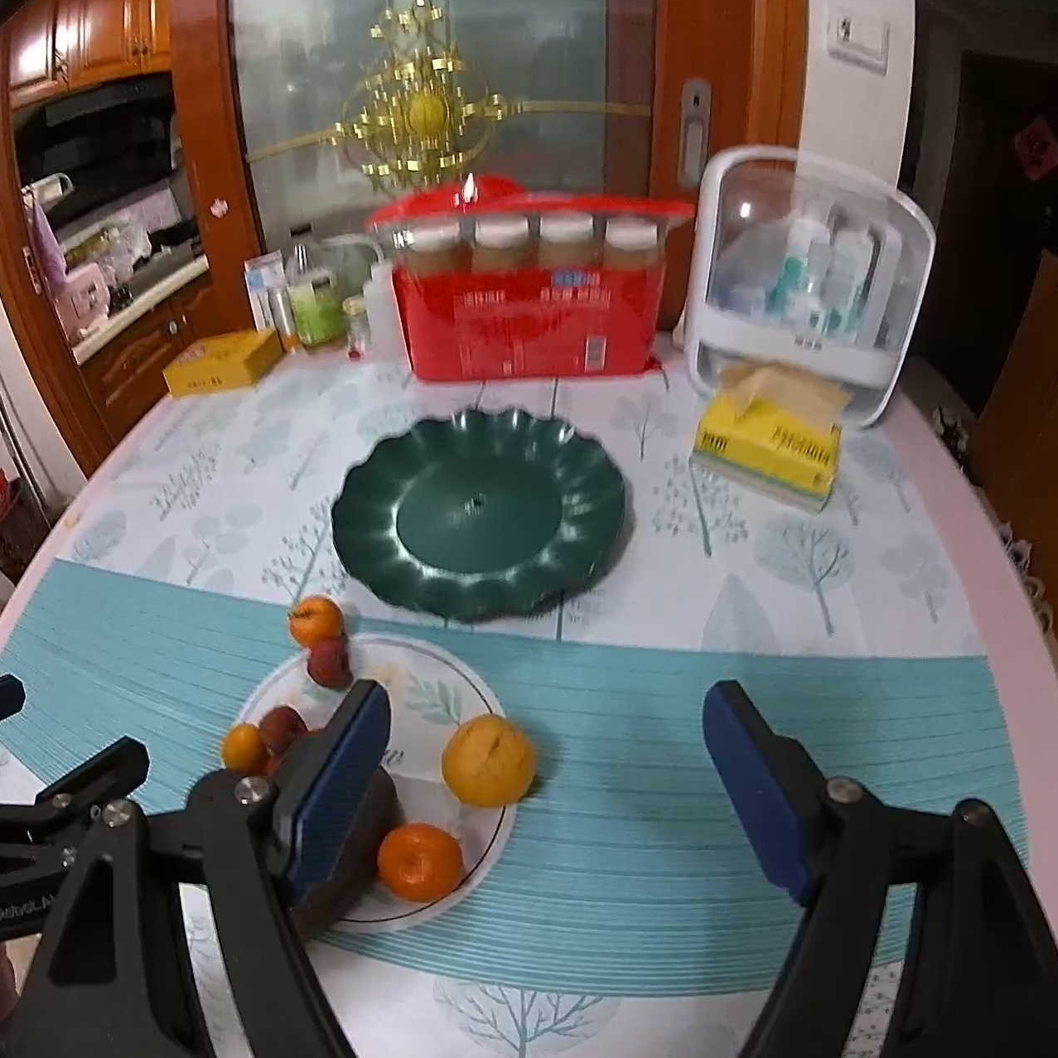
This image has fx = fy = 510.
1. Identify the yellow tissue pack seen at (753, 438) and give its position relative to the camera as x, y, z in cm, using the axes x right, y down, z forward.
(18.3, -10.0, 41.5)
